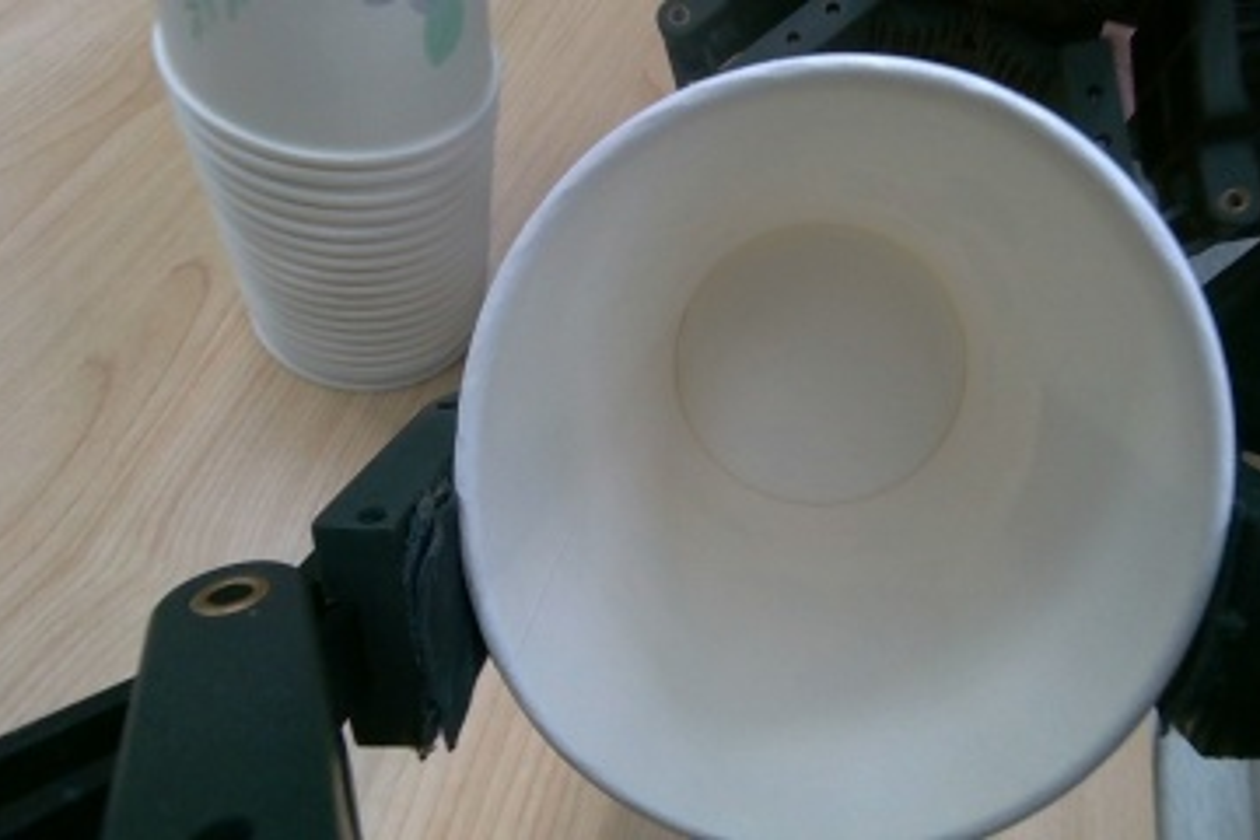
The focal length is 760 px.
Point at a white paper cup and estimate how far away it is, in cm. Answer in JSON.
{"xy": [845, 442], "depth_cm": 13.3}
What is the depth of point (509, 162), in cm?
30.1
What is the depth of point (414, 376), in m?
0.240
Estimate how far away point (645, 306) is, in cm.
10.7
